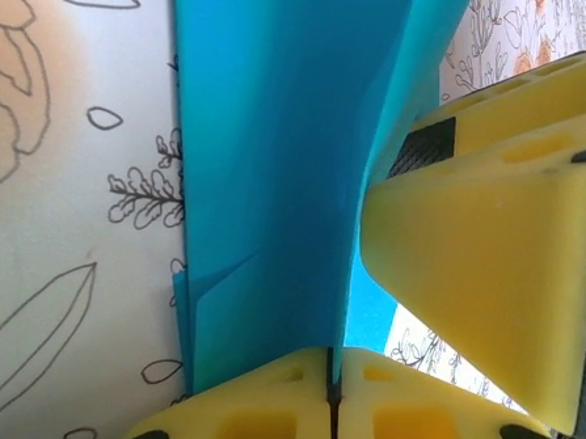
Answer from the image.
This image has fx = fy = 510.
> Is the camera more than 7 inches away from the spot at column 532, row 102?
No
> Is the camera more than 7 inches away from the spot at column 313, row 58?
No
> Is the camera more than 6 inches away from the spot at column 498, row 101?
No
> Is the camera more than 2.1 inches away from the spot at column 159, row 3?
Yes
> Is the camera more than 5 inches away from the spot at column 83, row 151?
No
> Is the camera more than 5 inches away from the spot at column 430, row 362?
Yes
